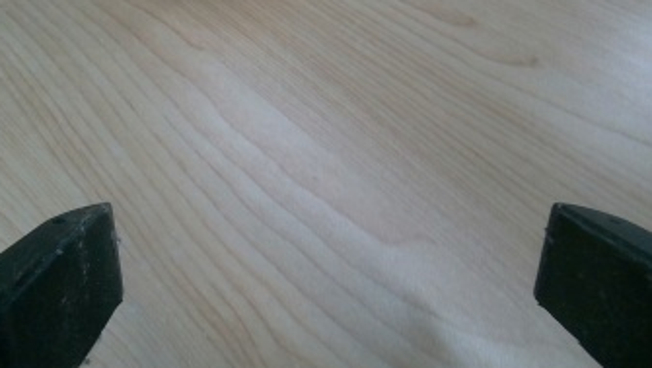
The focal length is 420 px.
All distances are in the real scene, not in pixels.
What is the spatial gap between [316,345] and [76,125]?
14.3cm

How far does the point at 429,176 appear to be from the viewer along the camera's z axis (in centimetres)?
17.3

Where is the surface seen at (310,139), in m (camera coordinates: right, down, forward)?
(-0.007, -0.019, 0.180)

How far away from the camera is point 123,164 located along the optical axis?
177 mm

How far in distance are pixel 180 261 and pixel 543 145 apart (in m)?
0.152

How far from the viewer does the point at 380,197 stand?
169 mm

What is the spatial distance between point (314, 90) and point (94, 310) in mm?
135

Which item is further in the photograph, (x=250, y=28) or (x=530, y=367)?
(x=250, y=28)

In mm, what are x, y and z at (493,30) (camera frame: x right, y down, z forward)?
(76, -70, 201)

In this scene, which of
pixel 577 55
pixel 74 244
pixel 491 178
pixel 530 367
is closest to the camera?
pixel 74 244

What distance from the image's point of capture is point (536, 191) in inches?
6.67

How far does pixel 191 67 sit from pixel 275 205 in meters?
0.082

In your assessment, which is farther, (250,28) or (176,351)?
(250,28)

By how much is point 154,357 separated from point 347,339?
6.9 cm

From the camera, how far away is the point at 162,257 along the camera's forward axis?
0.526 feet

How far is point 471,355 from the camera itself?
0.146m

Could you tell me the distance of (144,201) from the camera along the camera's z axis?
0.557ft

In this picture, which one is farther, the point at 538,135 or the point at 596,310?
the point at 538,135

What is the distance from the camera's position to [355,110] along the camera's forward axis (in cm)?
18.5

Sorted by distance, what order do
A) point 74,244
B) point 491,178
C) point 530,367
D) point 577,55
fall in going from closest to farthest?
point 74,244 → point 530,367 → point 491,178 → point 577,55

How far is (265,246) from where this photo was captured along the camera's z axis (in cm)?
16.2

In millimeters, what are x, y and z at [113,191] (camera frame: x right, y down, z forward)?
(-89, 3, 172)

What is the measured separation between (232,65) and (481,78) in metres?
0.112
